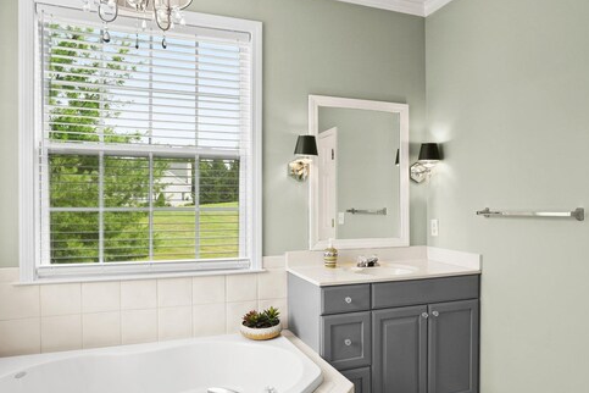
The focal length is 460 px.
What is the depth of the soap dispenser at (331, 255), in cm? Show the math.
Edge pixels: (330, 238), (330, 268)
Physical size ≈ 18.5 cm
Apparent size = 268 - 238 = 30 px
Depth = focal length × physical size / apparent size = 460 × 18.5 / 30 = 283.7 cm
